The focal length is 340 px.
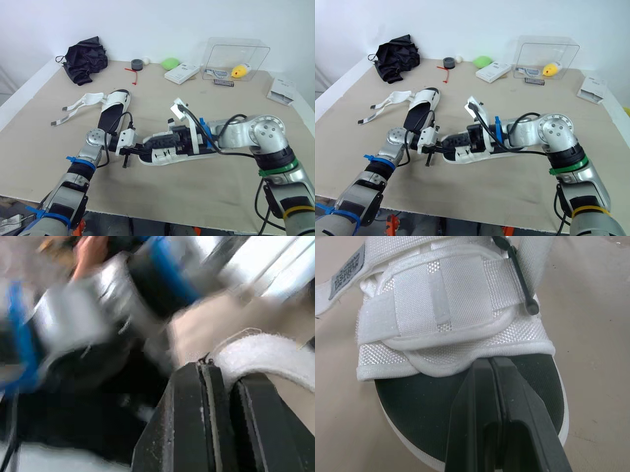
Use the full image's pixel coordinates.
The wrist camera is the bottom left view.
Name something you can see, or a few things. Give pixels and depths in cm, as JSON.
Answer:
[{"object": "white strap", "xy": [314, 381], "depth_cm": 8.5}]

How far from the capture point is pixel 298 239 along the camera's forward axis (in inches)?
4.56

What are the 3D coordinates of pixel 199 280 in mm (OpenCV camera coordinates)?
(29, -51, 232)

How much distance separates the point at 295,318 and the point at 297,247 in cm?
12.6

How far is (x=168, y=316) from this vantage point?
263 millimetres

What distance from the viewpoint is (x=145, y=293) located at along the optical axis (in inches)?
9.73

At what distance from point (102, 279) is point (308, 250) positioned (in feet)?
0.579

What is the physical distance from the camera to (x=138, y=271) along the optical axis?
0.244 m

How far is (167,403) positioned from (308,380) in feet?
0.129

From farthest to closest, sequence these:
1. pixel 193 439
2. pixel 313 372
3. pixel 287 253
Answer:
pixel 287 253
pixel 313 372
pixel 193 439

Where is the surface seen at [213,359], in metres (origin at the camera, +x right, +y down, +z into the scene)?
(0.015, 0.002, 0.089)

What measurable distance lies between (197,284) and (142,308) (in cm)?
4.5

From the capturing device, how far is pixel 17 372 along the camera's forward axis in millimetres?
244

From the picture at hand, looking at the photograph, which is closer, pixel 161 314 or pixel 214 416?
pixel 214 416

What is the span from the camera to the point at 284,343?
0.088 metres

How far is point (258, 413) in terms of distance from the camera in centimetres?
6.8

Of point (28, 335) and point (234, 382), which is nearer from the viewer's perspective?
point (234, 382)

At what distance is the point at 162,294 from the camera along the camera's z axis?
24.5 centimetres
